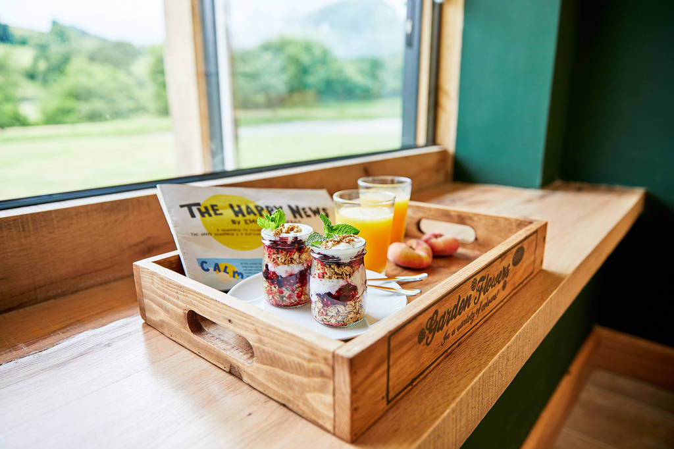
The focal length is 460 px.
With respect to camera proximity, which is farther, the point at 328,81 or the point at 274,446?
the point at 328,81

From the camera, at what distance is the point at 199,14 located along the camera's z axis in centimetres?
144

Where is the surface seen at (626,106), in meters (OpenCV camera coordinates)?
(1.08, -0.44, 1.71)

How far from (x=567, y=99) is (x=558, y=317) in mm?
1248

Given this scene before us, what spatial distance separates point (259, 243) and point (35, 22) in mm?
791

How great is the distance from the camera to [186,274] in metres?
0.74

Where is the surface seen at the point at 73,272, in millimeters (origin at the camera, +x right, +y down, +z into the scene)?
(-485, 89, 845)

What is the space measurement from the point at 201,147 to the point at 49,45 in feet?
1.67

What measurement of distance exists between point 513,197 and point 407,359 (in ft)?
4.15

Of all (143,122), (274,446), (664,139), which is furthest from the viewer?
(143,122)

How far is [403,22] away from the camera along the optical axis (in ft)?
6.15

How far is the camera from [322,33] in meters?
10.5

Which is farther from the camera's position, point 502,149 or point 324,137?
point 324,137

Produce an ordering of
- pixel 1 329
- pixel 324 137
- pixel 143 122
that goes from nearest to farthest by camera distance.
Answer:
pixel 1 329, pixel 143 122, pixel 324 137

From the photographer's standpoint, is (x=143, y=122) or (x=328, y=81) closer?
(x=143, y=122)

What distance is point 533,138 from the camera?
1693 mm

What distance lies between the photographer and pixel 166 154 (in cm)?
218

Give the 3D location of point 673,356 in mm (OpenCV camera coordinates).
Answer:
(1333, 523, 1819)

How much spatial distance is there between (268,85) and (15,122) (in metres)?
10.3

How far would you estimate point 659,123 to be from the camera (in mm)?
1658

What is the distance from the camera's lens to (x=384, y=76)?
10875 mm

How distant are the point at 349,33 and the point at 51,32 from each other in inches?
364

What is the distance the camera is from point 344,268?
0.59 meters
